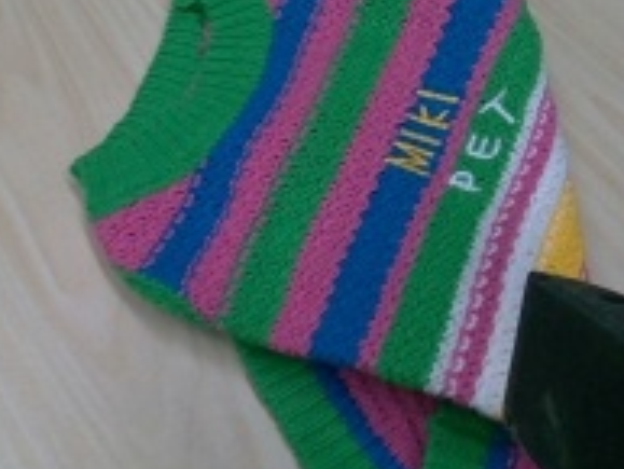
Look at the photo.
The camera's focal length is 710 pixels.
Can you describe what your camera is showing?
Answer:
A colorful striped knitted garment with embroidered lettering lies on a pale wood-look surface, with a dark gripper part at the lower right.
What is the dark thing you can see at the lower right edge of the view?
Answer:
It looks like part of my own gripper.
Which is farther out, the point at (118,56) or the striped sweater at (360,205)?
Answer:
The point at (118,56).
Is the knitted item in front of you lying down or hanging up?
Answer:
It is lying down on the surface.
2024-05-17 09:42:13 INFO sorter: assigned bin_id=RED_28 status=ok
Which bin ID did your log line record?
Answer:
The recorded bin ID is RED_28.
